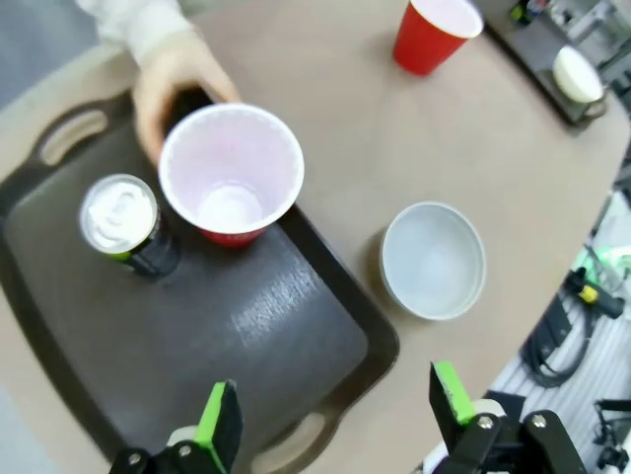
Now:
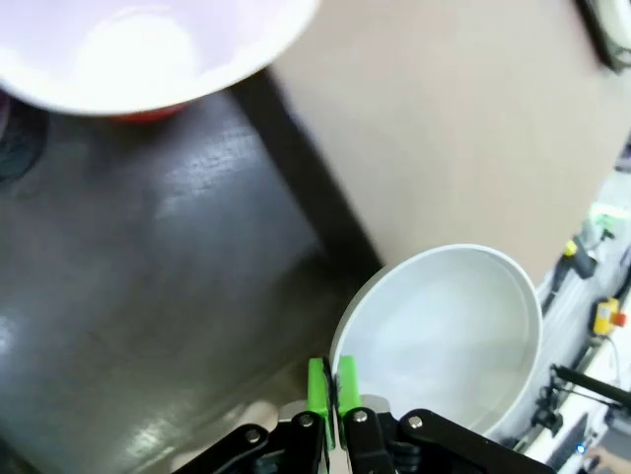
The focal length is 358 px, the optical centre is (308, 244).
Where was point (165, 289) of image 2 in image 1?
[228, 332]
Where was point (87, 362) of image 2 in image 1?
[184, 378]
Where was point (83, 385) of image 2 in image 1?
[181, 393]
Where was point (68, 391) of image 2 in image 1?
[171, 397]
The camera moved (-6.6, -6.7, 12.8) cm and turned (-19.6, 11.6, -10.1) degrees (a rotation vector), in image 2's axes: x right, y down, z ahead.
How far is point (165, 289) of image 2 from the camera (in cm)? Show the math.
Match in image 1: (228, 332)
Lens distortion: too large to triangulate
Depth by eye ~ 16.4 cm
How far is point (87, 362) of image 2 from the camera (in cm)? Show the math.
Match in image 1: (184, 378)
Lens distortion: too large to triangulate
Depth by eye ~ 15.1 cm
